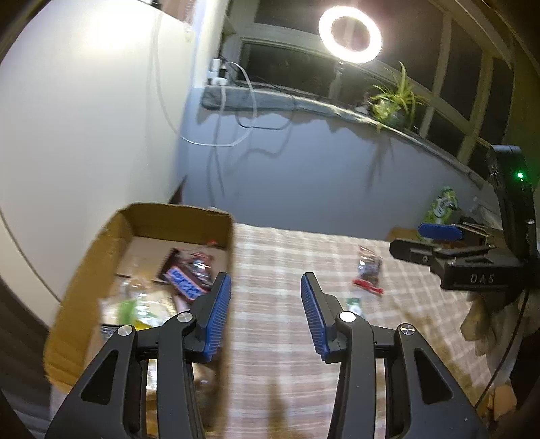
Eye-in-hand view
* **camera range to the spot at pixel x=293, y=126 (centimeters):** 62.3
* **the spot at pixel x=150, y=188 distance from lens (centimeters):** 43.6
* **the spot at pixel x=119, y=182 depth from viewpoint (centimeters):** 29.7
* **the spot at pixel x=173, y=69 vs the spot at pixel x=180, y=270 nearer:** spot at pixel x=180, y=270
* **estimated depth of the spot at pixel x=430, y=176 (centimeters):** 71.6
